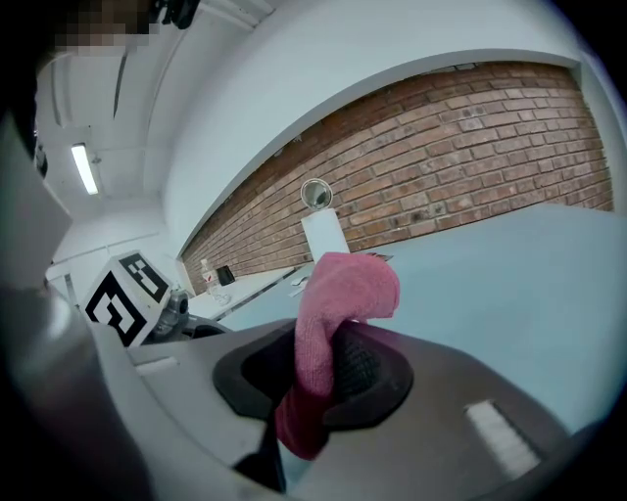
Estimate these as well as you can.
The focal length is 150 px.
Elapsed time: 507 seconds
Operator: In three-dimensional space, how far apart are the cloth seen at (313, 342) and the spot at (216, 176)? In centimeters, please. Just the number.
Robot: 136
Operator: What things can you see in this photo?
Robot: A pink cloth held in a black gripper, a pale blue tabletop, a clear bottle, a block with black-and-white markers, a brick wall section and a ceiling light.
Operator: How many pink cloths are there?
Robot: Just one.
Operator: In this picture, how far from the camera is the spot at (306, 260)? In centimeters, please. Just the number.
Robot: 89
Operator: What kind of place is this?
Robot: It's an indoor room with white walls, a section of exposed brick and a pale blue tabletop.
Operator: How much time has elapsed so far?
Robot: 507 seconds.
